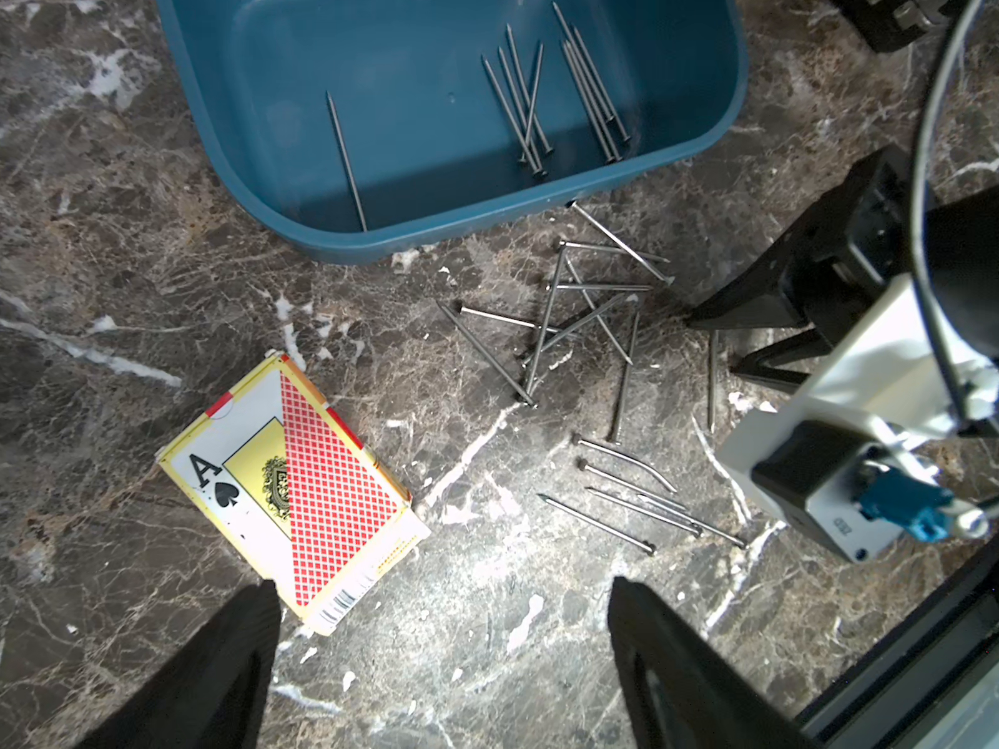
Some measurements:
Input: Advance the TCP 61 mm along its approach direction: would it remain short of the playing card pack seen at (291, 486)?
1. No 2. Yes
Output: 2
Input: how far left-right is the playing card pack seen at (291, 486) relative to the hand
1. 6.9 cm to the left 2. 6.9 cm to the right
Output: 1
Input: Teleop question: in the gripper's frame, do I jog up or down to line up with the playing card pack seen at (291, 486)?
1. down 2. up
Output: 1
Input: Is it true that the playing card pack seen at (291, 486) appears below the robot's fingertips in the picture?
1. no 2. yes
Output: 1
